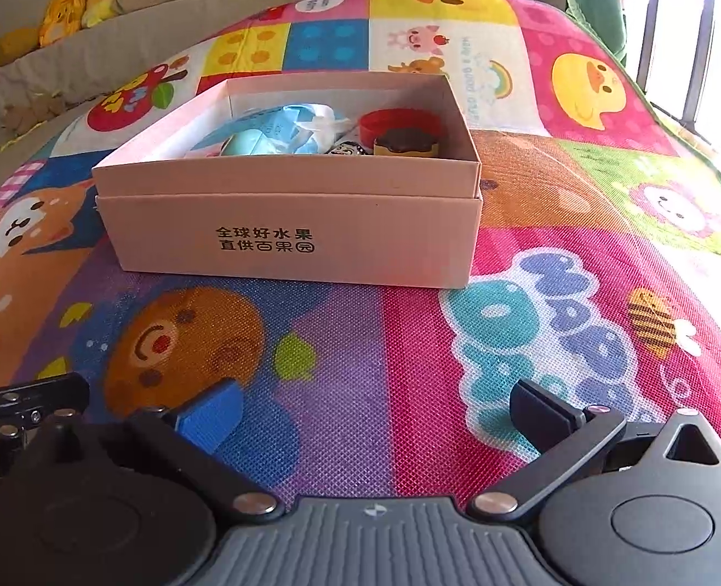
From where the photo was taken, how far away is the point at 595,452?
0.068 meters

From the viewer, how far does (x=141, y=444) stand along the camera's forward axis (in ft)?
0.243

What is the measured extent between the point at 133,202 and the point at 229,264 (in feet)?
0.204

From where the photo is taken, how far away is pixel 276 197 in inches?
6.93

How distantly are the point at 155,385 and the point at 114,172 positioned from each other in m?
0.110

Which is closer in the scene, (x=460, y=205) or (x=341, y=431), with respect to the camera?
(x=341, y=431)

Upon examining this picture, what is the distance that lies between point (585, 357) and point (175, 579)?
0.588 ft

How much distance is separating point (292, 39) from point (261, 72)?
0.222 ft

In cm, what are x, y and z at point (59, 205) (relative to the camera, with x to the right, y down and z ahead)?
(-28.7, -8.1, 30.5)

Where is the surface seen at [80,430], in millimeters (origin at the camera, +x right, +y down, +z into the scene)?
(-63, 31, 72)

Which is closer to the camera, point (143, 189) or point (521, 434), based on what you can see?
point (521, 434)

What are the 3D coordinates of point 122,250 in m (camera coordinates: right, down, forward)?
(-0.138, -0.024, 0.207)

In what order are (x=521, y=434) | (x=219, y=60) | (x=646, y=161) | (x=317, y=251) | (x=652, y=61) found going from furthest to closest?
(x=652, y=61) > (x=219, y=60) > (x=646, y=161) > (x=317, y=251) > (x=521, y=434)

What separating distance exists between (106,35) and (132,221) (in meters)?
1.351

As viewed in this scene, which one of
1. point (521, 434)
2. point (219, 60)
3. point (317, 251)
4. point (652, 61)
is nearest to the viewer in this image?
point (521, 434)

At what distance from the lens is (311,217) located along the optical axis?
181 millimetres

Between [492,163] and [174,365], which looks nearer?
[174,365]

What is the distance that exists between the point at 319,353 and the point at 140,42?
135.0 cm

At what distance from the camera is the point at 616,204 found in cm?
28.6

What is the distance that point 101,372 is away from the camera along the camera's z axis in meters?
0.165

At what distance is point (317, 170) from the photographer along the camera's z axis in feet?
0.548

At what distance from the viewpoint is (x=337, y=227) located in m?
0.183

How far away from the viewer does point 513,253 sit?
224mm
